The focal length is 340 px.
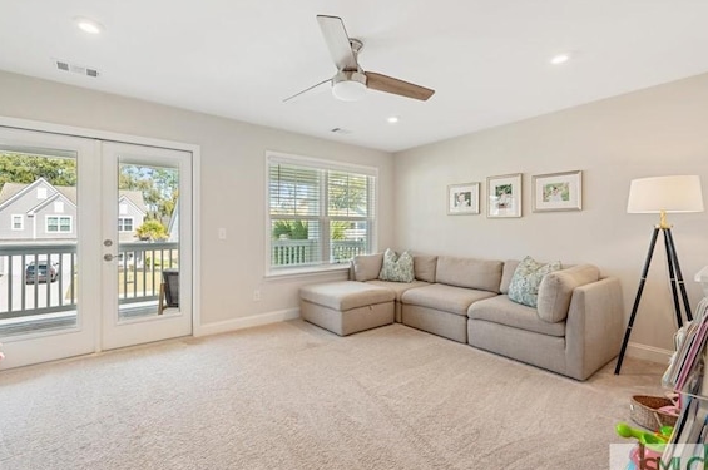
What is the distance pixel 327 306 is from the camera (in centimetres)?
382

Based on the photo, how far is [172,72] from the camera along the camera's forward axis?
2.62m

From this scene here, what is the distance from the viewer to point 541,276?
320cm

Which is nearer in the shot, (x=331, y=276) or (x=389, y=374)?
(x=389, y=374)

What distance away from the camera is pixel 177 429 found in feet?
6.42

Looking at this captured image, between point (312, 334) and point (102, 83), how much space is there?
3.08m

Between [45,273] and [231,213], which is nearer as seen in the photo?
[45,273]

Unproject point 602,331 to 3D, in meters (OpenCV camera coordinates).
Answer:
(2.03, 0.79, 2.91)

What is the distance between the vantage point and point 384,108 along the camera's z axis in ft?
11.4

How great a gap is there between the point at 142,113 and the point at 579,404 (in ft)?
14.2

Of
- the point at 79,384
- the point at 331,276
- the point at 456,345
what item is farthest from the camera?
the point at 331,276

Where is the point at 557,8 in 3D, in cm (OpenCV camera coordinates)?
(113, -127, 194)

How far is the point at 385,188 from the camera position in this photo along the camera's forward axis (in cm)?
541

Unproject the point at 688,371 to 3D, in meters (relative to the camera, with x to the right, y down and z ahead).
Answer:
(1.11, 0.45, 1.20)

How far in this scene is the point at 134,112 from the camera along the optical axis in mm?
3147

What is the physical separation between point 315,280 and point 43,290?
279 cm

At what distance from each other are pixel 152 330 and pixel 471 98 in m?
3.87

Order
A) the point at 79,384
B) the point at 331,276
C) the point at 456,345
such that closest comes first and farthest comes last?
the point at 79,384
the point at 456,345
the point at 331,276

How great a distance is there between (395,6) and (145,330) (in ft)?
11.5

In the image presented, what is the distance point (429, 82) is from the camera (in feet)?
9.47

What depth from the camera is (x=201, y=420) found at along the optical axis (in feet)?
6.73

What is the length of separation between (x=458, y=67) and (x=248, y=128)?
2.41 meters
